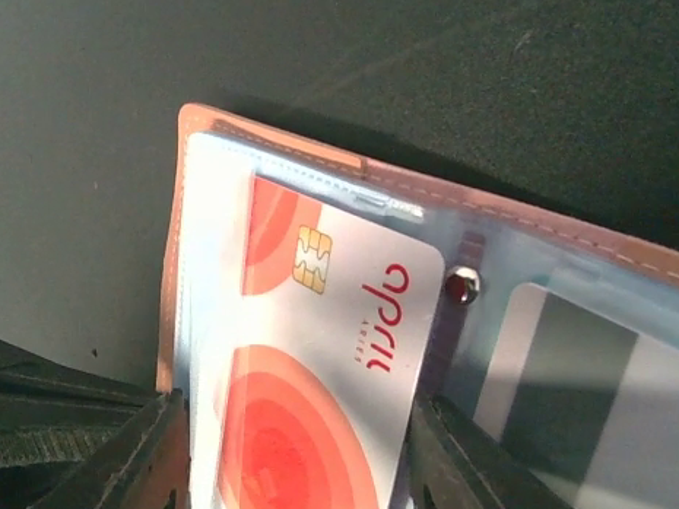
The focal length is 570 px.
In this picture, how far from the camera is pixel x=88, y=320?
8 inches.

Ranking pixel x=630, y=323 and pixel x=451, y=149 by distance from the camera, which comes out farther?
Pixel x=451, y=149.

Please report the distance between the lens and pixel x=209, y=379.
5 inches.

